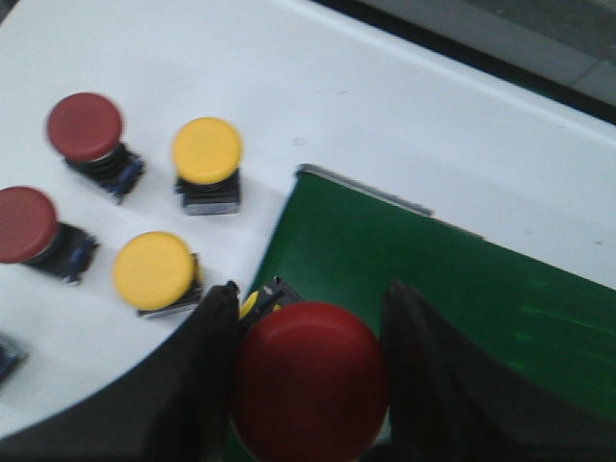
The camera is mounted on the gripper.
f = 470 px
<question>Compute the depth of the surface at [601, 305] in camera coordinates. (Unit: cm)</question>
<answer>approx. 26.3 cm</answer>
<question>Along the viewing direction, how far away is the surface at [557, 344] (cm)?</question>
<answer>approx. 25.3 cm</answer>
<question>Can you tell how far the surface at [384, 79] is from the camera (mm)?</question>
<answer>approx. 371 mm</answer>
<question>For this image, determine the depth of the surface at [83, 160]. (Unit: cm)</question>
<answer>approx. 24.8 cm</answer>
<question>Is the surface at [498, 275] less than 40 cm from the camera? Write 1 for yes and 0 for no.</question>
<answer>1</answer>
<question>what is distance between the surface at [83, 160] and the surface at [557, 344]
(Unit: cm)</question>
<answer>approx. 26.8 cm</answer>
